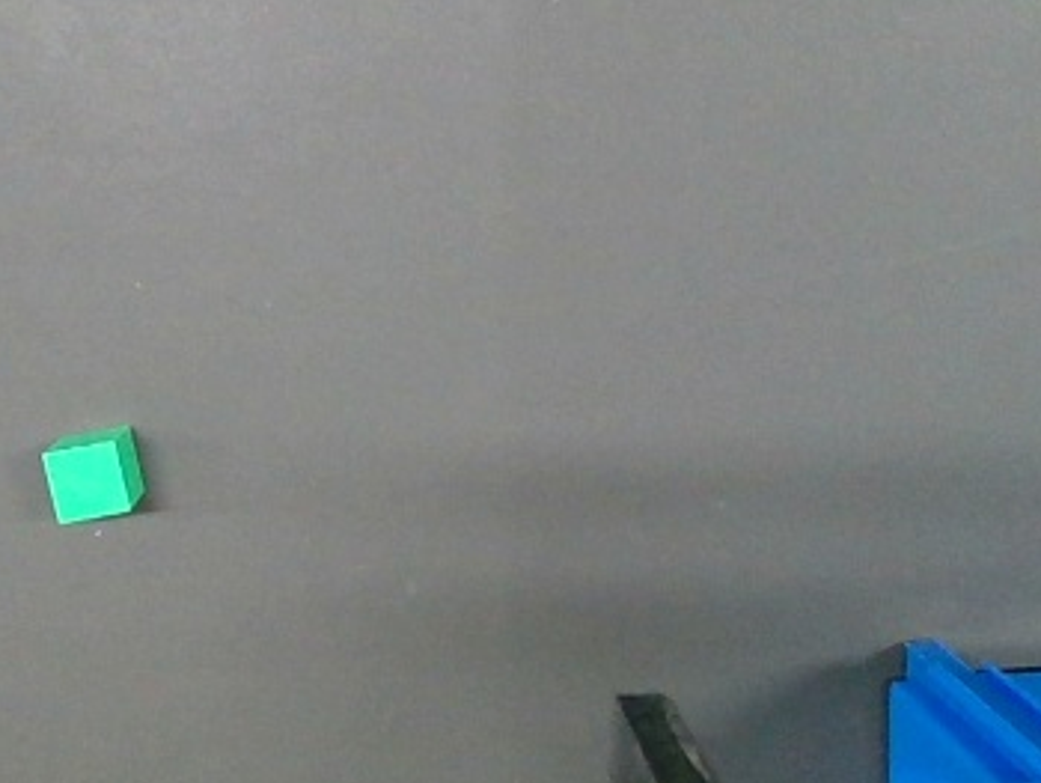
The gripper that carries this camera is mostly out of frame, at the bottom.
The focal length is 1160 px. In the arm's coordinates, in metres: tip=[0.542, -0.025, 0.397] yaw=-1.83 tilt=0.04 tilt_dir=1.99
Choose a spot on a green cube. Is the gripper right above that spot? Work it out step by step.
Green cube: pixel (90, 468)
Spot straight below the gripper: (360, 374)
Offset right in the picture ≈ -0.126 m
Offset up in the picture ≈ -0.037 m
Picture right, in the arm's axes = (cos(yaw), sin(yaw)) = (cos(-1.83), sin(-1.83)) = (-0.256, -0.967)
Picture up, in the arm's axes = (-sin(yaw), cos(yaw)) = (0.967, -0.256)
Move = offset right * picture right + offset up * picture up = -0.126 * (-0.256, -0.967) + (-0.037) * (0.967, -0.256) = (-0.004, 0.131) m
Goal = tip + move = (0.542, -0.025) + (-0.004, 0.131) = (0.538, 0.106) m
Length of the move = sqrt((-0.004)^2 + 0.131^2) = 0.131 m
Lined up (within 0.02 m)? 0.131 >= 0.02, so no
